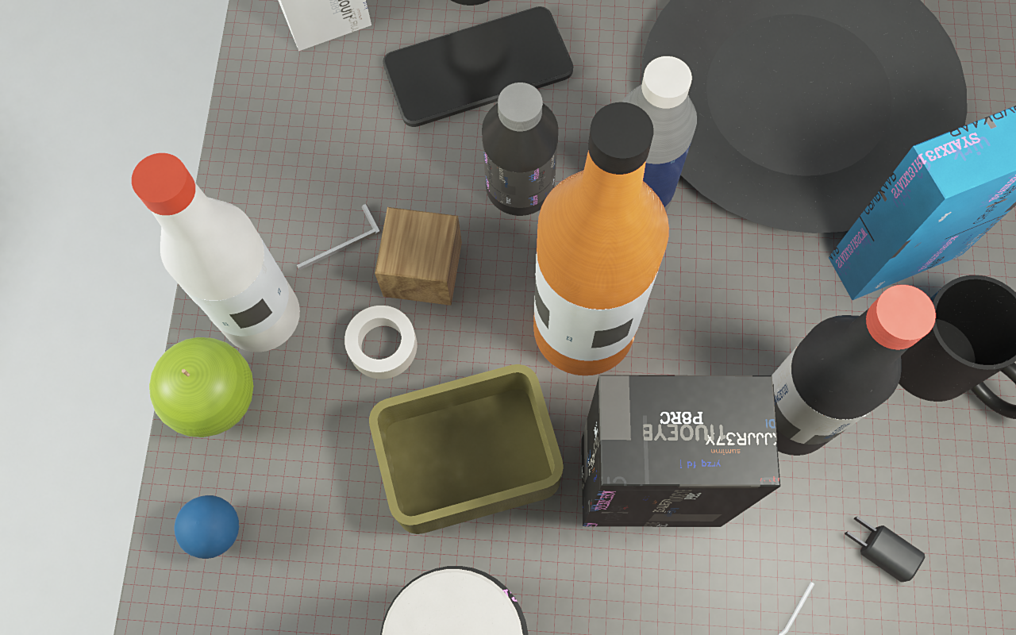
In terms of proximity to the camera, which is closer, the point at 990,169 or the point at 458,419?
the point at 990,169

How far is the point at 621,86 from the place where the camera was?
83.8 centimetres

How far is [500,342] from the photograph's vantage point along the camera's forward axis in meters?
0.770

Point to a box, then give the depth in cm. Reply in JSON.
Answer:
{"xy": [932, 205], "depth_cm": 62.3}

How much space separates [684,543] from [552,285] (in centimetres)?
22.8

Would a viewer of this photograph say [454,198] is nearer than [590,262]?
No

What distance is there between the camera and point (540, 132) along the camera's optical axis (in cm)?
70.9

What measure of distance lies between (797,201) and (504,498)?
1.068 feet

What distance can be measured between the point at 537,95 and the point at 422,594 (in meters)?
0.333

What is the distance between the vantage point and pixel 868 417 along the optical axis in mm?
749

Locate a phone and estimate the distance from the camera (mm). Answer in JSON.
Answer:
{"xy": [476, 65], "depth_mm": 837}

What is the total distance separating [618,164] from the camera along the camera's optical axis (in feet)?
1.606

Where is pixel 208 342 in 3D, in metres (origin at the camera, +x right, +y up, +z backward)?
(-0.208, -0.017, -0.716)

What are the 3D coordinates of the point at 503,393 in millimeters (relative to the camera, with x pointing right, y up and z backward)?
(-3, -55, -754)

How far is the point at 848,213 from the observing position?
0.784 m

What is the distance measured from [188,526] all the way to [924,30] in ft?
2.232

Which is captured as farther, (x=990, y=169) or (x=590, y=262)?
(x=990, y=169)

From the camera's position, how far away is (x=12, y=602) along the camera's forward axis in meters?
1.475

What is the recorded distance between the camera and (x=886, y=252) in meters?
0.699
